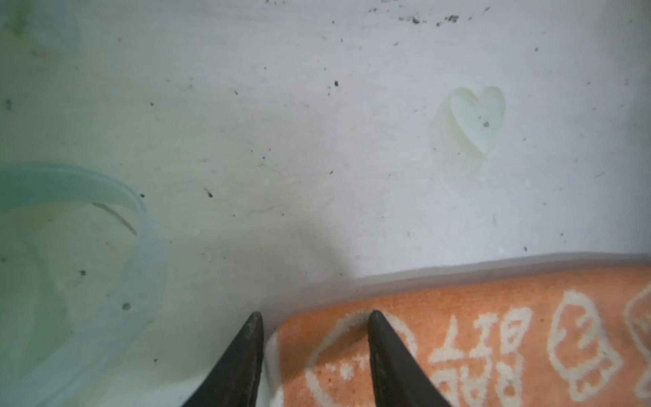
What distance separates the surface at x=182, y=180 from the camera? Approx. 92mm.
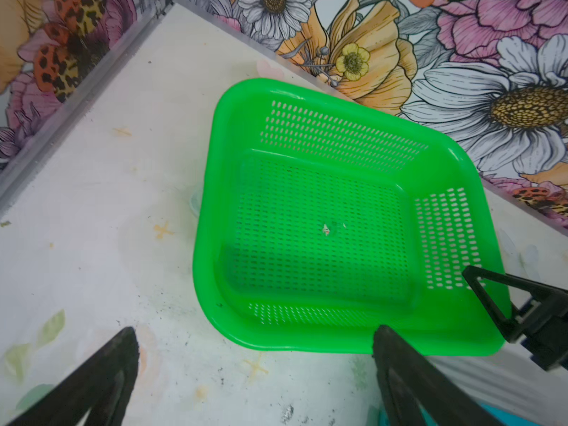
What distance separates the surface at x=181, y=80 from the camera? Approx. 338mm.
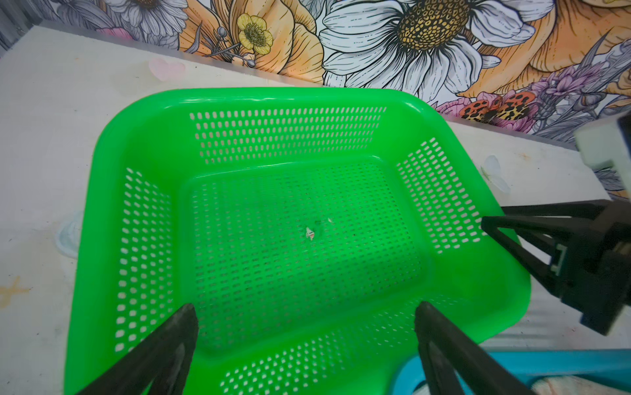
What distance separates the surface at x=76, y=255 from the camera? Approx. 219mm.
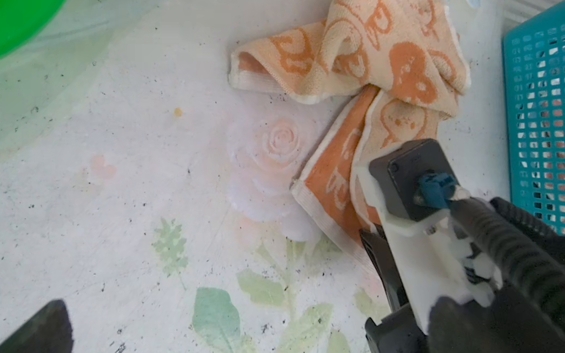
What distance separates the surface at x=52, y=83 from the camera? Approx. 200mm.
